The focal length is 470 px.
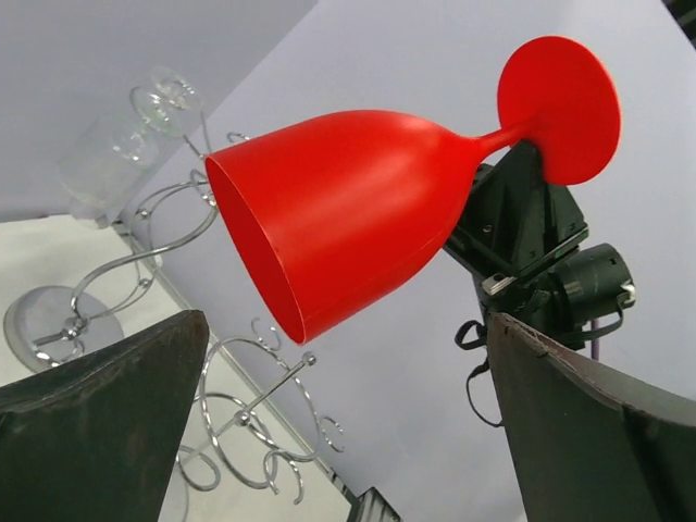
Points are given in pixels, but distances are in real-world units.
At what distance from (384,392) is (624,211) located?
533mm

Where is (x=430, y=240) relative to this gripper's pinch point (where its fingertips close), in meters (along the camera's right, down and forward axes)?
(0.032, -0.026, 0.030)

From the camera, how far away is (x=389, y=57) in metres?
0.795

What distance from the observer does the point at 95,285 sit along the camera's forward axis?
2.396 ft

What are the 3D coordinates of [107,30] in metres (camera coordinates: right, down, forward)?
(-0.266, -0.255, 0.527)

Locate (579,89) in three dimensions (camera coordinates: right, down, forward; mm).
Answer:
(106, -78, 211)

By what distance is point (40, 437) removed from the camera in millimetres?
74

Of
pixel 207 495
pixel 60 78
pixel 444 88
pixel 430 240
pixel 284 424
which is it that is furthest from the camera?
pixel 284 424

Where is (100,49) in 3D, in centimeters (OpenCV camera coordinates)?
(-28.2, -24.1, 54.4)

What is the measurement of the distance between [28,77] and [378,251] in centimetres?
52.5

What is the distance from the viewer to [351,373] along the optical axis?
893 mm

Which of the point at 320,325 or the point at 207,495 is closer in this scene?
the point at 320,325

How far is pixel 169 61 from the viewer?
0.650 metres

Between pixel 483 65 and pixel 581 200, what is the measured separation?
0.928ft

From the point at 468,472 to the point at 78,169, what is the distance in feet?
2.675

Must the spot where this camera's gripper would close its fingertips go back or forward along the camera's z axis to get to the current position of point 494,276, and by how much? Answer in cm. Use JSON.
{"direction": "forward", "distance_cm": 15.6}

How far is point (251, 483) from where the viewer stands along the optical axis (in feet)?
2.214

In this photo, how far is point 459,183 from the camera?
191 mm

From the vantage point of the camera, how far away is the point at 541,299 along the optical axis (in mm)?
352

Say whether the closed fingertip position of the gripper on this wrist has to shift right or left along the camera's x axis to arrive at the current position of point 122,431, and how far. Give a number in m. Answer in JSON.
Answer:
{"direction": "left", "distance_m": 0.046}

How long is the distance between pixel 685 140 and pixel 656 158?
5.0 cm

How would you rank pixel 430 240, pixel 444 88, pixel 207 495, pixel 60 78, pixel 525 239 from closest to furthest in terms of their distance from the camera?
pixel 430 240 → pixel 525 239 → pixel 60 78 → pixel 207 495 → pixel 444 88

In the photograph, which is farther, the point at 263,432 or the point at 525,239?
the point at 263,432

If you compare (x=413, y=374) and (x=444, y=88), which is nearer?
(x=444, y=88)

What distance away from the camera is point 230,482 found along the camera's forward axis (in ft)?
2.219

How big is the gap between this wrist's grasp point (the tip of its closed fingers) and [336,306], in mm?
16

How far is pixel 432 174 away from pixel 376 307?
69.7 centimetres
